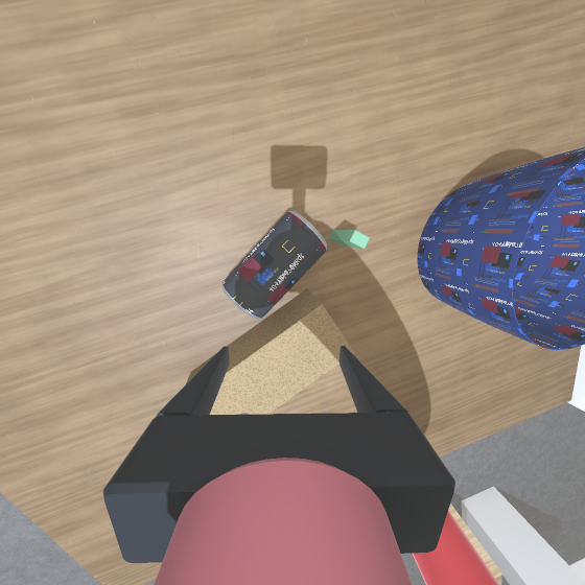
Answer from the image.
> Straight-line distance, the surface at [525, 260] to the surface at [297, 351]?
approximately 41 cm
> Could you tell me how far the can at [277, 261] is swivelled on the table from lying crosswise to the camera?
approximately 45°
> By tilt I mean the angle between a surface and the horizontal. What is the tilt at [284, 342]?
approximately 0°
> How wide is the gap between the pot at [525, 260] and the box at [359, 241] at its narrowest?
approximately 11 cm
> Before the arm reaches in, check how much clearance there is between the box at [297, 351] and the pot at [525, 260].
approximately 15 cm
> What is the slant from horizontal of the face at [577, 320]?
approximately 88°
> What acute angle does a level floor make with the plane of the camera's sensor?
approximately 19°
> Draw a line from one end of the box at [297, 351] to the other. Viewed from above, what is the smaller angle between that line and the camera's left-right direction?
approximately 34°
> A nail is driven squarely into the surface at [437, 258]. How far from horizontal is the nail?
approximately 6°
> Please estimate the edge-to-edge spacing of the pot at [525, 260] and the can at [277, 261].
approximately 16 cm
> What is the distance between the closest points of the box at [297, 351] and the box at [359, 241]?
approximately 8 cm
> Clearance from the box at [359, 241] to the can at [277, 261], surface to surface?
approximately 2 cm
